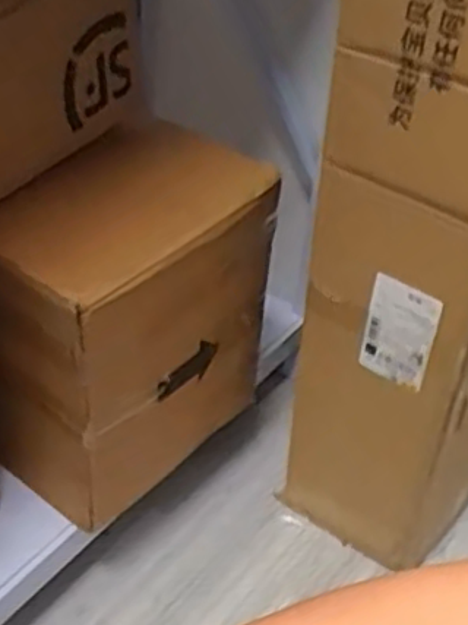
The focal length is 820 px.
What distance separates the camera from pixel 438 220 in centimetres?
80.9

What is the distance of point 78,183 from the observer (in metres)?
0.858

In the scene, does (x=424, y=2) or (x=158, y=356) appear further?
(x=158, y=356)

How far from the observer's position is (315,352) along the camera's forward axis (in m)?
1.048

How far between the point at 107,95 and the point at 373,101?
0.948 ft

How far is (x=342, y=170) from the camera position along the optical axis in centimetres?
84.9

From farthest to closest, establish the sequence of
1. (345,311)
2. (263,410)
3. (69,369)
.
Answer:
(263,410)
(345,311)
(69,369)

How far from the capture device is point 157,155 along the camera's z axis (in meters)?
0.893

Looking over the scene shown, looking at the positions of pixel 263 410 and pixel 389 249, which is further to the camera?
pixel 263 410

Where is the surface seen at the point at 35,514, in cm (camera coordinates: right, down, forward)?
(-23.9, 24.3, 95.8)

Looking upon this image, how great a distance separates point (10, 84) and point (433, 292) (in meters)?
0.464

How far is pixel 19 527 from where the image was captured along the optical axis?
950 millimetres

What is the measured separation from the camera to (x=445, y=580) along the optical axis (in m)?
0.314

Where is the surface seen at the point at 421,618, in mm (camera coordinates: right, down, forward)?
(70, 114, 303)

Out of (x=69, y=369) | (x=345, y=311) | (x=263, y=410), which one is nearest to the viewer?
(x=69, y=369)

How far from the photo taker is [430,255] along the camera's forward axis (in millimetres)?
835

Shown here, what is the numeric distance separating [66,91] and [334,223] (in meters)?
0.310

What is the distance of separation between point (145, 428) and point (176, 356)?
3.86 inches

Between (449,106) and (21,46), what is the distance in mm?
388

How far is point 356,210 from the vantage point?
0.868m

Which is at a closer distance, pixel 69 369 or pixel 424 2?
pixel 424 2

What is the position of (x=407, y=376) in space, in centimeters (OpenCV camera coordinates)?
(19.2, 7.3, 92.8)

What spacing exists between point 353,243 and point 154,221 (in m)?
0.223
